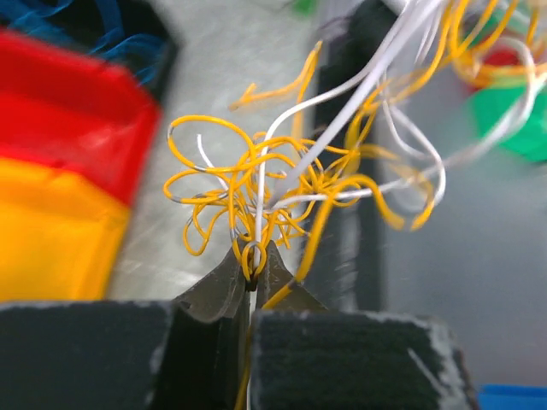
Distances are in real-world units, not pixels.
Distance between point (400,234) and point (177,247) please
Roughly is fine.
Approx. 30 centimeters
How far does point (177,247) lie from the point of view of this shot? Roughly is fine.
Approx. 35 centimeters
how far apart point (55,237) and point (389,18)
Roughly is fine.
Approx. 44 centimeters
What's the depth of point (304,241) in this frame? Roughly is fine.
Approx. 40 centimeters
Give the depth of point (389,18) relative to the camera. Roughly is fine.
Approx. 41 centimeters
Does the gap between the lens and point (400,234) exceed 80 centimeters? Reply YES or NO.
NO
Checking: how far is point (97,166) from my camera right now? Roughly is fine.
Approx. 35 centimeters
